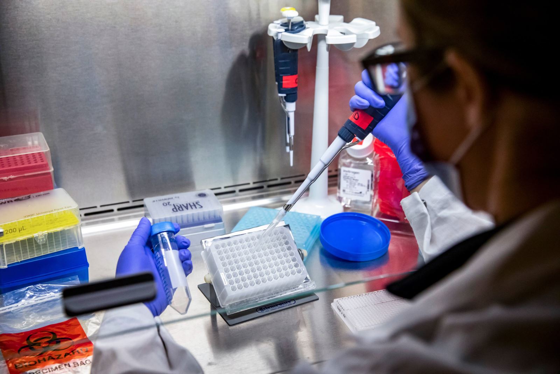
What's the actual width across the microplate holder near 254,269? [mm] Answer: Approximately 125 mm
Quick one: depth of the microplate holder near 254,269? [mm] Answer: Approximately 951 mm
